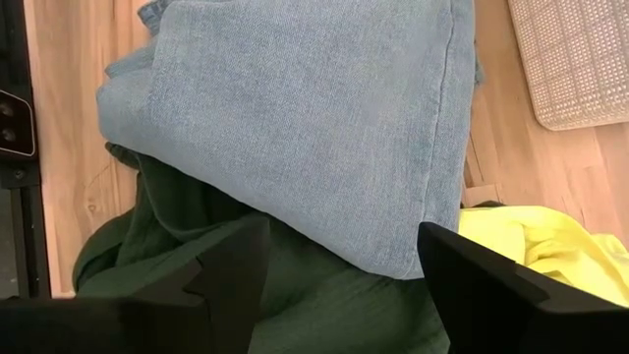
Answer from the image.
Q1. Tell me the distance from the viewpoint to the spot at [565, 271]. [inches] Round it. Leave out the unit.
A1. 8

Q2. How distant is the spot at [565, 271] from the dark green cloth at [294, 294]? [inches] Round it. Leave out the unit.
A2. 7

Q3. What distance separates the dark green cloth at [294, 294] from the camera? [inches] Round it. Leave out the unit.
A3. 7

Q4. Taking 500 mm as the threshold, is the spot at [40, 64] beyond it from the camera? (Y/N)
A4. N

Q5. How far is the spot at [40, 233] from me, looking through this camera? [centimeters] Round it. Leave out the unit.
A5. 24

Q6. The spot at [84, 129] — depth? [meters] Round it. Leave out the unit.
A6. 0.25

